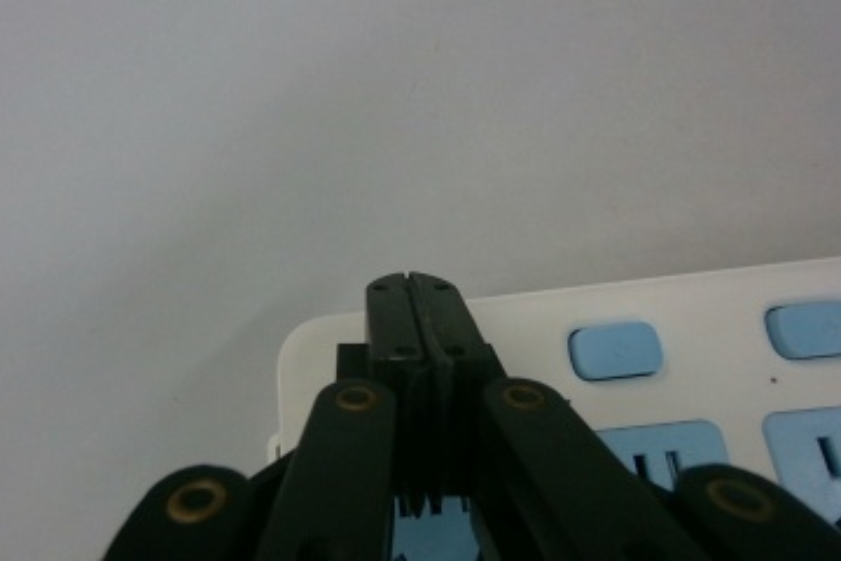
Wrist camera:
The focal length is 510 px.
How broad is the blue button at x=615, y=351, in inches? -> roughly 0.5 inches
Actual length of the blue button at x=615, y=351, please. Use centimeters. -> roughly 1.9 centimeters
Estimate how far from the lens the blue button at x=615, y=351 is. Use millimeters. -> roughly 111 millimeters
